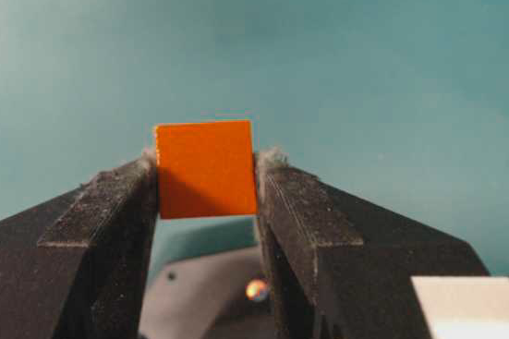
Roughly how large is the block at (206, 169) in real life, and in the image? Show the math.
True span ≈ 2.4 cm
Edges: (158, 172), (252, 167)
Span in pixels = √((252 − 158)² + (172 − 167)²) = 94 px
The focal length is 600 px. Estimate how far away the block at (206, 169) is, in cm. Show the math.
Depth = focal length × true span / span in pixels = 600 × 2.4 / 94 = 15.3 cm
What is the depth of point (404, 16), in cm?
34.9
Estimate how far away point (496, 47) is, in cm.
34.4
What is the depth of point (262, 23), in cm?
35.5
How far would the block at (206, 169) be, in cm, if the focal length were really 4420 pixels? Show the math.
Depth = focal length × true span / span in pixels = 4420 × 2.4 / 94 = 112.9 cm
